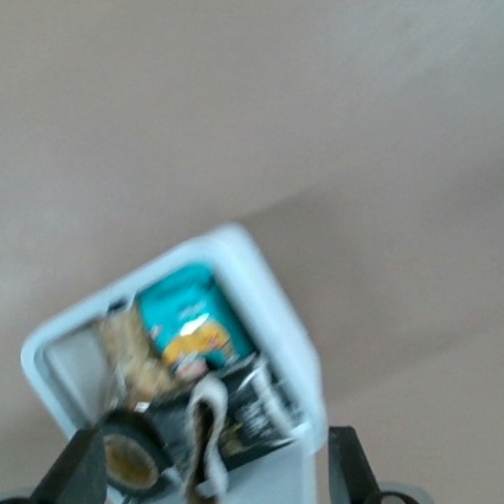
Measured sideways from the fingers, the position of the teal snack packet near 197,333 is 2cm left.
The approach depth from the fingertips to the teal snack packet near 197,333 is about 16cm.
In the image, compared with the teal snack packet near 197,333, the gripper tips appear lower.
